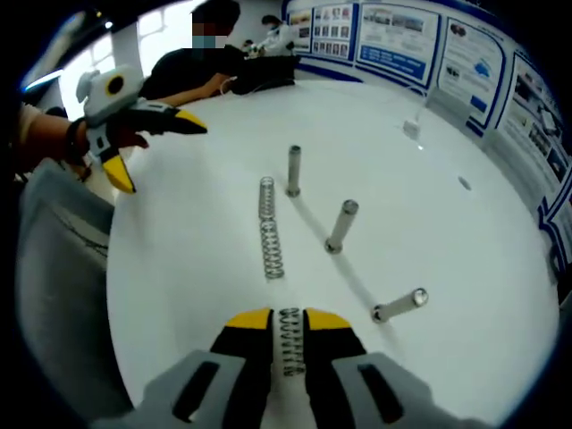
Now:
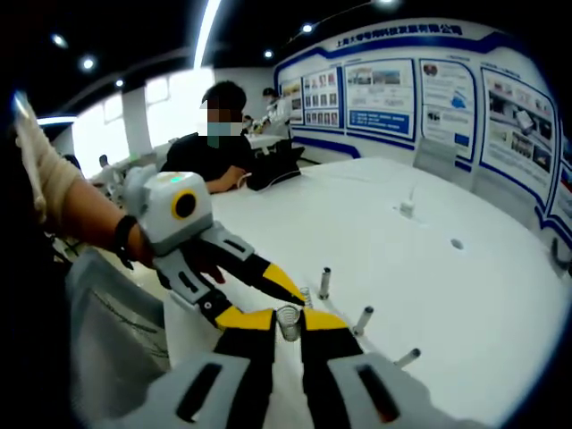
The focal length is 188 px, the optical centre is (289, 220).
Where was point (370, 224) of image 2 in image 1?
[365, 132]
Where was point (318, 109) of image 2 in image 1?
[327, 39]
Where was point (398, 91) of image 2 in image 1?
[418, 38]
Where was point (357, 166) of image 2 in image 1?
[360, 87]
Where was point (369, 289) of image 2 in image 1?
[355, 194]
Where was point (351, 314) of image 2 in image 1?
[326, 221]
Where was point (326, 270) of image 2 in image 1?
[295, 148]
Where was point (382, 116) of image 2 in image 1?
[397, 57]
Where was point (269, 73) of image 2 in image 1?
[277, 3]
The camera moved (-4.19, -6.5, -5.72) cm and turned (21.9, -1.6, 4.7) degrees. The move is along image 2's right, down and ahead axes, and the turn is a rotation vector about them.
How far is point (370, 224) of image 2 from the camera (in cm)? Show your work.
Same point in image 1: (365, 132)
Lens distortion: too large to triangulate
Estimated depth ≈ 41.7 cm
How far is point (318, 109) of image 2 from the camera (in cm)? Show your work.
Same point in image 1: (327, 39)
Lens distortion: too large to triangulate
Estimated depth ≈ 302.0 cm
